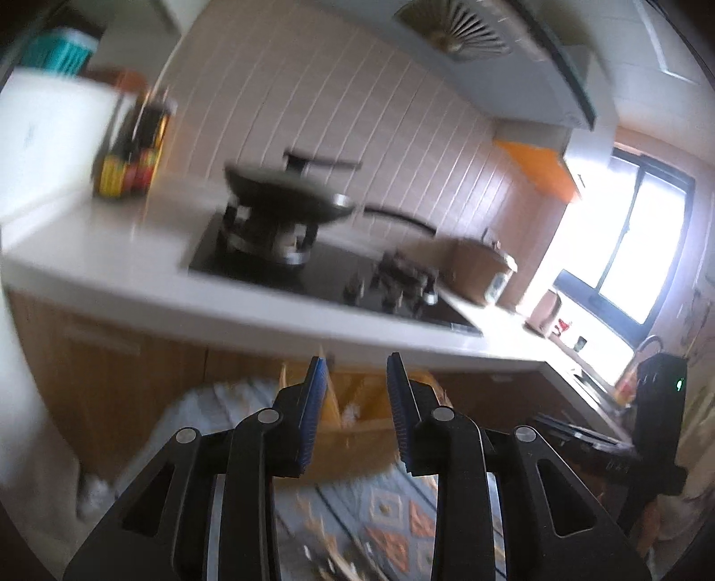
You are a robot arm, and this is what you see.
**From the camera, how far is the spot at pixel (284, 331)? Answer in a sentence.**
The distance from the camera to the spot at pixel (284, 331) is 0.351 m.

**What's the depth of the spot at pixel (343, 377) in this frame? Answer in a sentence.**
The camera is separated from the spot at pixel (343, 377) by 0.279 m.

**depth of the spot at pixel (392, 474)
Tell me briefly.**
The depth of the spot at pixel (392, 474) is 0.328 m.

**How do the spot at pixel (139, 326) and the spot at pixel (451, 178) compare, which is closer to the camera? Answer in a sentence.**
From the camera's viewpoint, the closer of the spot at pixel (139, 326) and the spot at pixel (451, 178) is the spot at pixel (139, 326).

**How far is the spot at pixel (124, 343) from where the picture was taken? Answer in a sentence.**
The spot at pixel (124, 343) lies at roughly 0.274 m from the camera.

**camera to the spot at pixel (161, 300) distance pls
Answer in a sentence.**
The spot at pixel (161, 300) is at a depth of 0.271 m.

